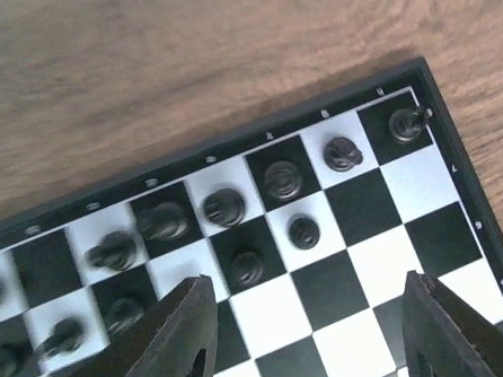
### Teleop here, how wide is the black pawn at (342, 156) so I can set the jaws (inches)?
0.7 inches.

### From this vantage point, how far off is the black pawn at (342, 156)?
(A) 4.5 inches
(B) 8.7 inches
(B) 8.7 inches

